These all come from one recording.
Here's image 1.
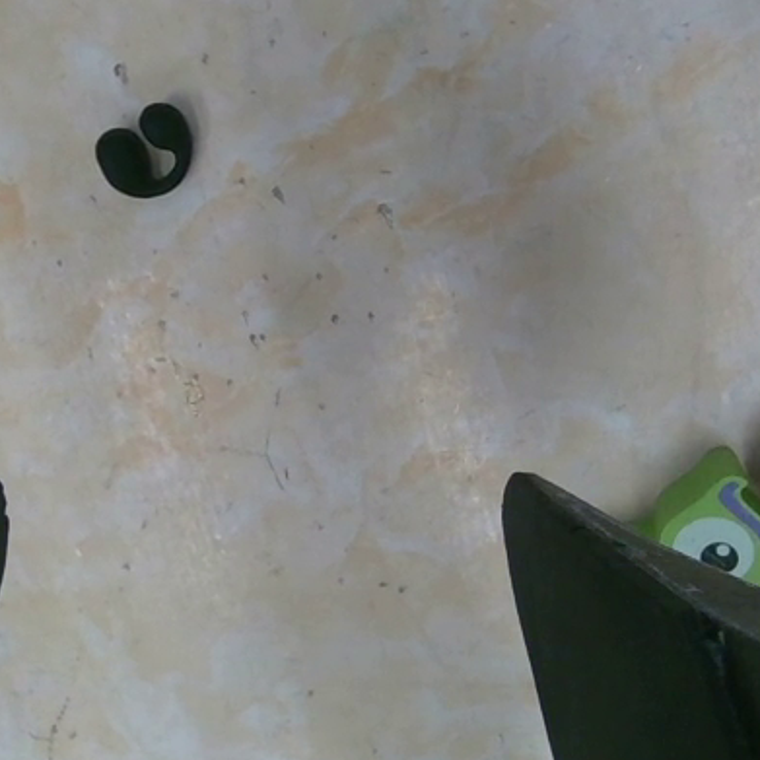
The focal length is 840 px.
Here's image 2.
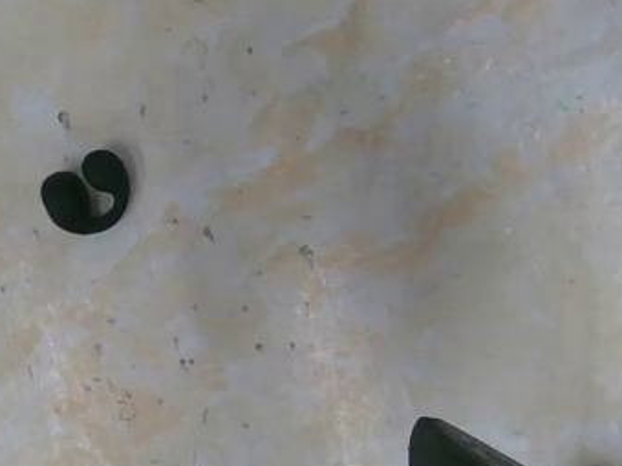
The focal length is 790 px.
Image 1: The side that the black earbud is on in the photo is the left.
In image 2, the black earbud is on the left.
